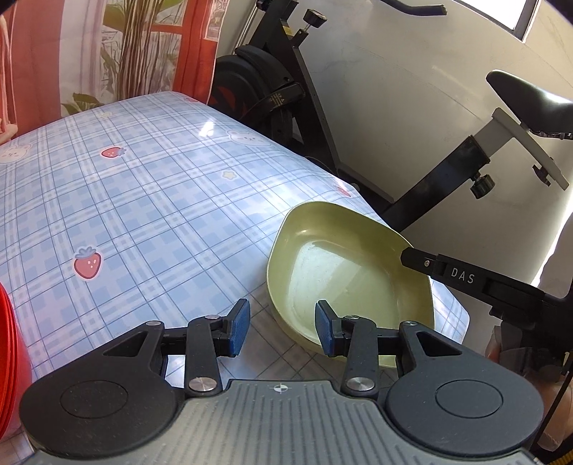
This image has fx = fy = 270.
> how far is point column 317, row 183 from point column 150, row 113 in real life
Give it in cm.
26.0 cm
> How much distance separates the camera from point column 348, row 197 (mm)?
326 mm
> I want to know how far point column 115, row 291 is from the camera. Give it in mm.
152 mm
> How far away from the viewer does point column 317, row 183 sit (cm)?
31.2 cm
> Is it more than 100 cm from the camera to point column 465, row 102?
no
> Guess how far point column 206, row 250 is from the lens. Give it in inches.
7.8 in
